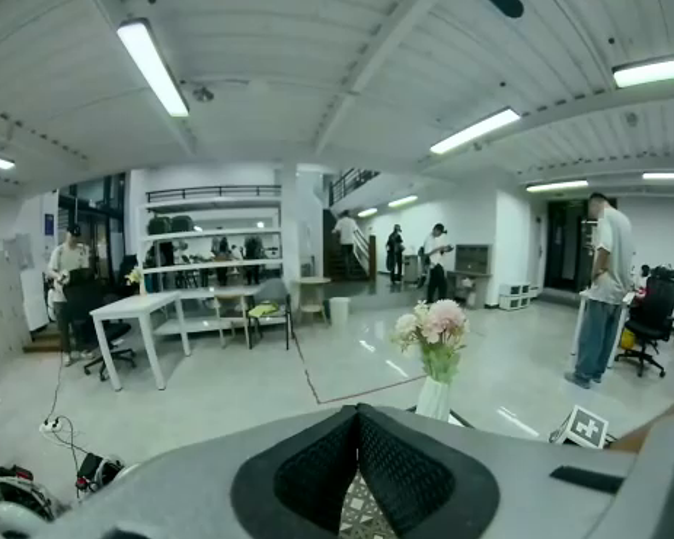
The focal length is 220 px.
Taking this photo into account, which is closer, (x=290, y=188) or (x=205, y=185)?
(x=290, y=188)

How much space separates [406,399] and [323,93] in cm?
297.6

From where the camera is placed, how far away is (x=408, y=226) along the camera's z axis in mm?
5750

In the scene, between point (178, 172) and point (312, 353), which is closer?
point (312, 353)

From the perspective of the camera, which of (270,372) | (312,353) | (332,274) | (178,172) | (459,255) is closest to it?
(270,372)

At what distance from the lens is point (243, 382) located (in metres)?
1.695

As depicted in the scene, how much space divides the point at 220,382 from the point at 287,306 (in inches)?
41.06

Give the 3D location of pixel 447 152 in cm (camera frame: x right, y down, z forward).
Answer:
(178.5, -199.2, 324.7)

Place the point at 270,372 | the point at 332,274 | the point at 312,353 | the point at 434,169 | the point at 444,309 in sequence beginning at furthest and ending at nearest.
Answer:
the point at 332,274, the point at 434,169, the point at 312,353, the point at 270,372, the point at 444,309

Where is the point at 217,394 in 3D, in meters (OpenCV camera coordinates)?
(-0.992, 0.984, 1.509)

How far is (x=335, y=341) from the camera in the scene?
2555 millimetres

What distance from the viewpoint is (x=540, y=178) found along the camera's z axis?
332.6cm

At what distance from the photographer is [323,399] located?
1465mm

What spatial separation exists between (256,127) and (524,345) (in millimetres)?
4565

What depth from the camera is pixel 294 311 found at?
10.745 feet

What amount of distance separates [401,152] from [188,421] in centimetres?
447.8

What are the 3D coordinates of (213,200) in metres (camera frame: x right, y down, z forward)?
(-1.596, -0.922, 2.663)

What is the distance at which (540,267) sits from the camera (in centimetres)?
446.2

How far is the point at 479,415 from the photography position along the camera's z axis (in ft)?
3.781

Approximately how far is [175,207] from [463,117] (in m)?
3.910

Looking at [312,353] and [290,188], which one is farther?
[290,188]

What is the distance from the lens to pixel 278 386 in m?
1.648

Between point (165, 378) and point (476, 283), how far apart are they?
4915 mm
